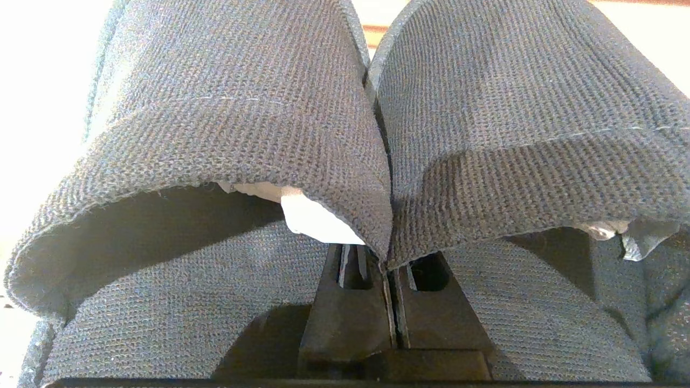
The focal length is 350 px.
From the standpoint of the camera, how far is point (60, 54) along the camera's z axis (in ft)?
2.129

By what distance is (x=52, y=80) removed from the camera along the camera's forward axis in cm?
64.6

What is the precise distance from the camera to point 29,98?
2.106ft

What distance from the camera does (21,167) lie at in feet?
2.061
